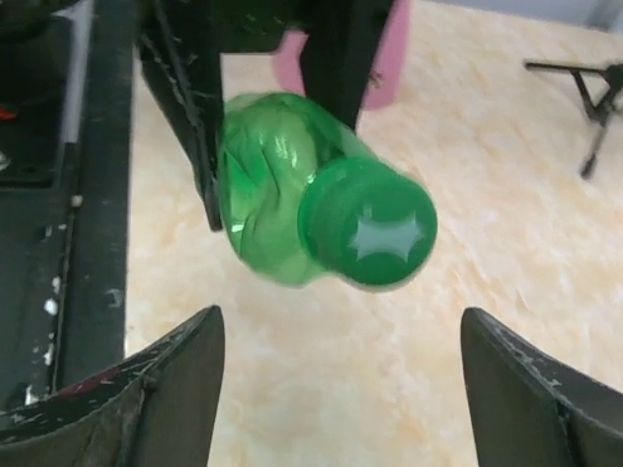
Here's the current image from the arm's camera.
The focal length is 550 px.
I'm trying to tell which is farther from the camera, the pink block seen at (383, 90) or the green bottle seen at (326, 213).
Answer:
The pink block is further.
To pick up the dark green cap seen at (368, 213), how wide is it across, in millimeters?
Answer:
36 mm or so.
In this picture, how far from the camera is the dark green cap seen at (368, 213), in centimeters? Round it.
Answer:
It's 13 cm away.
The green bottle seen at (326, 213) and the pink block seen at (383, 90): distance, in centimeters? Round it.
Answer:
Best guess: 43 cm.
